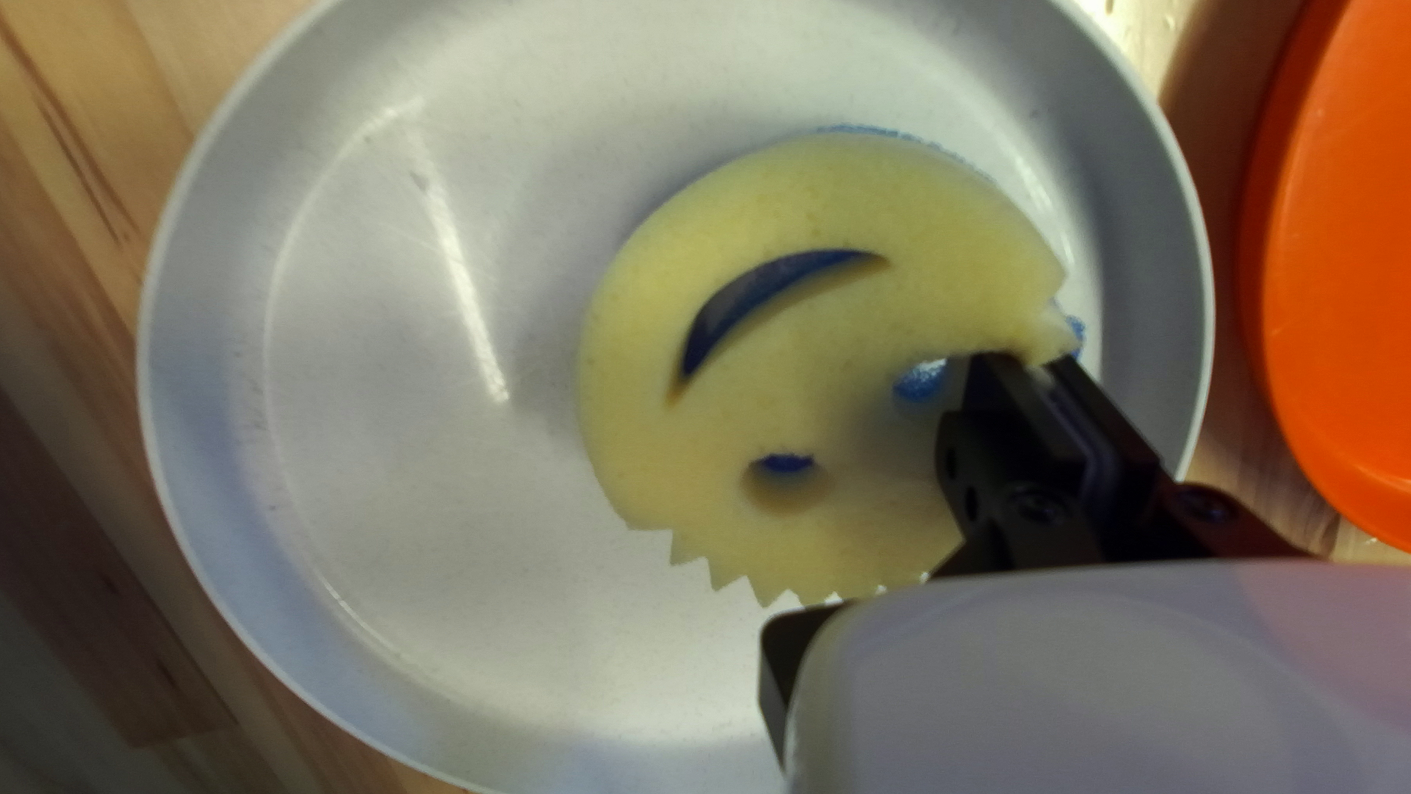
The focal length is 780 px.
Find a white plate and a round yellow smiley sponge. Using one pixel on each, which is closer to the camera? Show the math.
White plate: at (351, 338), depth ~ 18.9 cm
Round yellow smiley sponge: at (763, 352), depth ~ 14.9 cm
Comparison: 14.9 < 18.9
Closer to the camera: round yellow smiley sponge
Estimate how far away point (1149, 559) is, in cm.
11.2
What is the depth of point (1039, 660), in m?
0.069
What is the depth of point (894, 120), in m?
0.178
